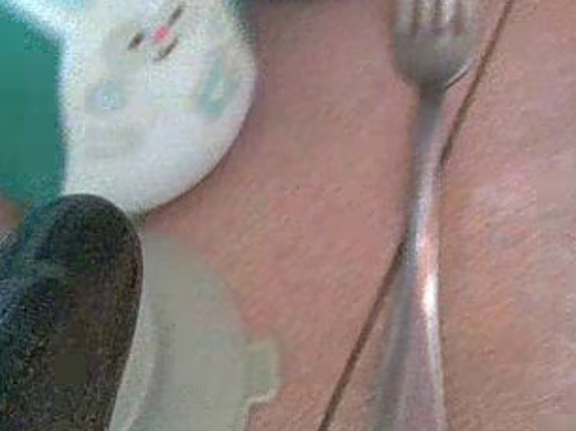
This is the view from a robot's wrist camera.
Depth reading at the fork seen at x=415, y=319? 16.2 cm
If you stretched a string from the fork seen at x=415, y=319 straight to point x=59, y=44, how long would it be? 9.1 cm
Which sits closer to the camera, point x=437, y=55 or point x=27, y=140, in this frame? point x=27, y=140
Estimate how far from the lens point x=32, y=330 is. 7.1 cm
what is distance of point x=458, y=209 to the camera 17.9 cm
